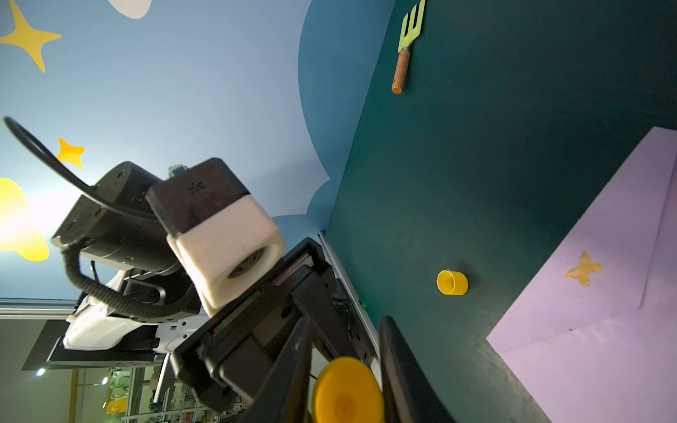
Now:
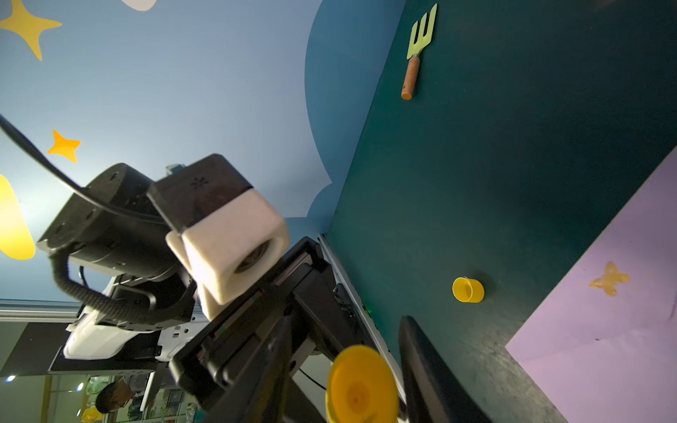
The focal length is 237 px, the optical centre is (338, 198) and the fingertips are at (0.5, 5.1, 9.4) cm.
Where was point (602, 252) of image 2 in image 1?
[576, 242]
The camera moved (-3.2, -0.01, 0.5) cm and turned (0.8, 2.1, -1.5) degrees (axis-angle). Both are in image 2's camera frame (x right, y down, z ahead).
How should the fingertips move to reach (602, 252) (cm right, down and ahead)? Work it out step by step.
Same point in image 1: (576, 242)
Lens distortion: small
With the camera's turn undone = (576, 242) rotated by (-0.8, -2.1, 1.5) degrees = (559, 250)
Parallax in x = 559 - 602 = -43 px
Pixels from centre = 559 - 338 = 221 px
Depth = (focal length * move right - pixels from centre * move ahead) / parallax = (237 * (-3.2) - 221 * 0.5) / (-43) = (-758.4 - 110.5) / (-43) = -868.9 / (-43) = 20.2 cm
Right of the camera ≈ 22.5 cm
Down from the camera ≈ 4.4 cm
From the fingertips = (right, down, depth) - fingertips = (22.5, 4.4, 20.2) - (0.5, 5.1, 9.4) = (22.0, -0.7, 10.8) cm
Between the fingers? no
